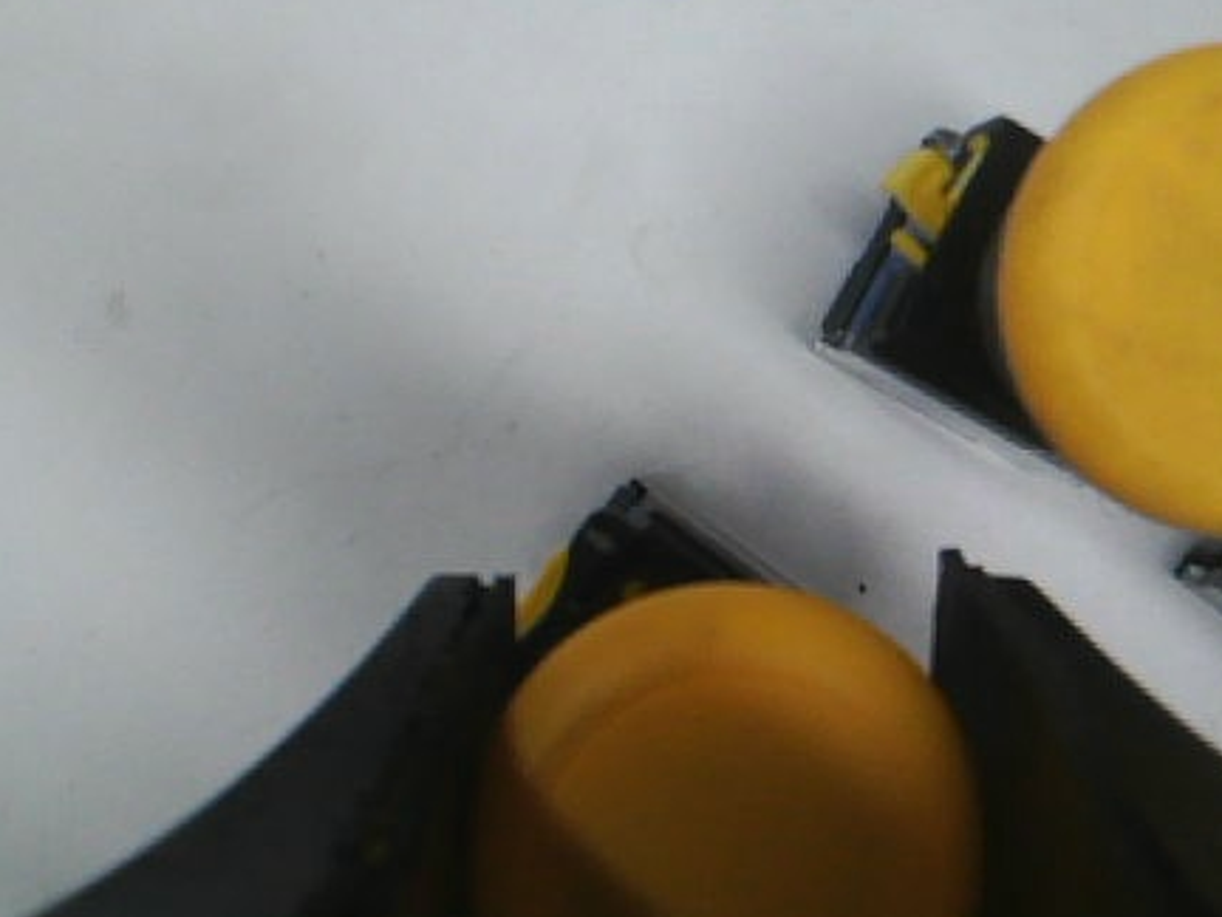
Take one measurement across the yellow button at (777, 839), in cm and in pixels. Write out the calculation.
Physical size: about 3.8 cm
Opposite edges: (476, 839), (977, 839)
Size in pixels = 977 - 476 = 501 px
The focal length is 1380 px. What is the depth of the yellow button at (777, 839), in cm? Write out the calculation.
Depth = focal length * physical size / size in pixels = 1380 * 3.8 / 501 = 10.5 cm
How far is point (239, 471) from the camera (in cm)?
16.8
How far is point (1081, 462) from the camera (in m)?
0.107
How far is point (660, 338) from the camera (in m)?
0.175
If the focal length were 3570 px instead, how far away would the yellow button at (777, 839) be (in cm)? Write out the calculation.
Depth = focal length * physical size / size in pixels = 3570 * 3.8 / 501 = 27.1 cm
